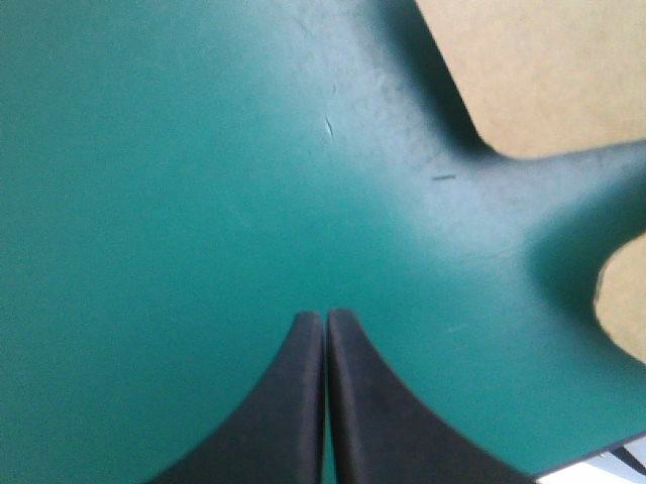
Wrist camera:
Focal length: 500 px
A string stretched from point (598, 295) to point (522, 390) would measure 1.9in.
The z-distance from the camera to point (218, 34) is 8.1in.
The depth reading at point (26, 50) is 8.6in.
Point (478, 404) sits 8.1in from the camera.
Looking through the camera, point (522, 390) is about 7.9in away.
